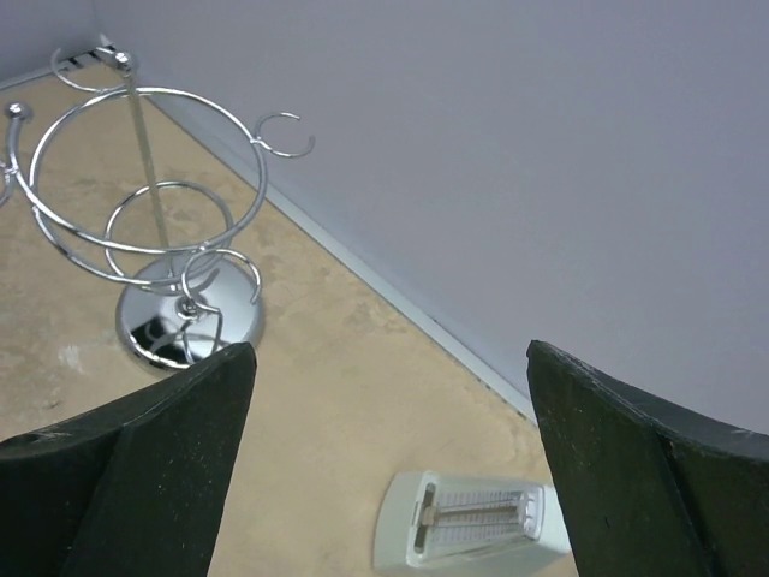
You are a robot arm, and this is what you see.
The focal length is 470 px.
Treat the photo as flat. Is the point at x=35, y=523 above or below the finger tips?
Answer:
Below.
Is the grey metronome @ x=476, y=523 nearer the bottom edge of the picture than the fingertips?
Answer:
Yes.
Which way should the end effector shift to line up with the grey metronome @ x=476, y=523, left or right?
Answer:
Right.
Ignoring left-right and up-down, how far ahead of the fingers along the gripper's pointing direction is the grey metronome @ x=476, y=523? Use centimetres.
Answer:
1.0 cm.
